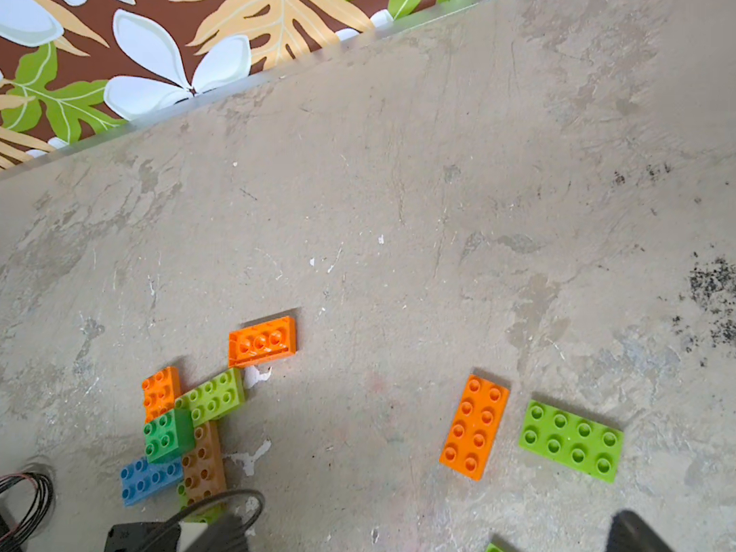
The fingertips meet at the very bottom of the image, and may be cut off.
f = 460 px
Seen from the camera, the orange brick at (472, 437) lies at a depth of 13.0 inches.
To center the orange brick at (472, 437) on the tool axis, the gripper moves 1.3 inches to the right and 6.1 inches down.
